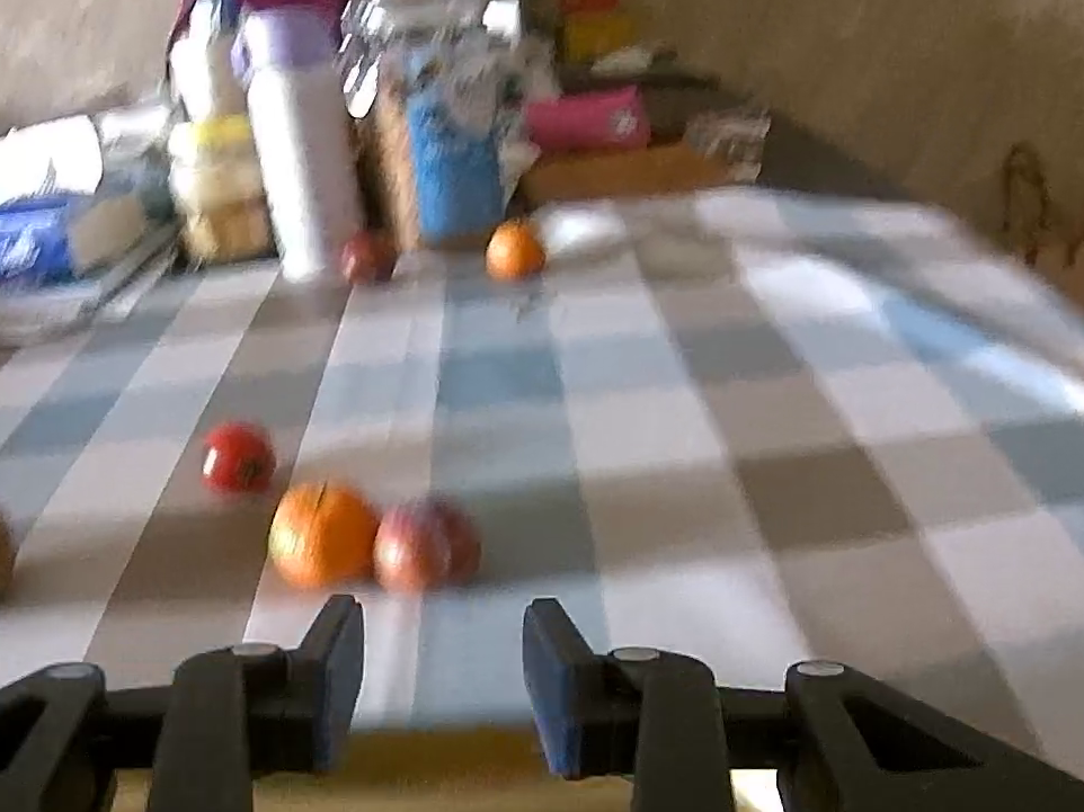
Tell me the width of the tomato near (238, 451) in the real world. ~0.032 m
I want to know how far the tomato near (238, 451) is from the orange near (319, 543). ~0.079 m
